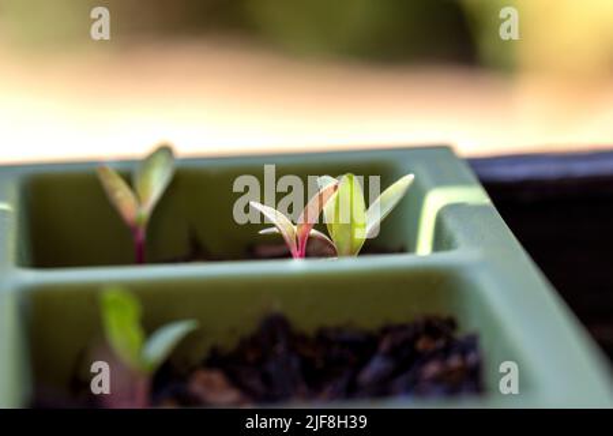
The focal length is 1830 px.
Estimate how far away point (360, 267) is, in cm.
34.3
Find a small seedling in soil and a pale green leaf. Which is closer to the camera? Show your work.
Small seedling in soil: at (136, 344), depth ~ 32.9 cm
Pale green leaf: at (348, 217), depth ~ 36.8 cm
Compare the depths: 32.9 < 36.8
Closer: small seedling in soil
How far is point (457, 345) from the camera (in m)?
0.333
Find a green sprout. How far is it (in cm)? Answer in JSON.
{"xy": [140, 192], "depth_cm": 39.4}
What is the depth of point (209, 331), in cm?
33.9
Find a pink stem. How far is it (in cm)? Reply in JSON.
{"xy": [139, 243], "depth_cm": 39.5}
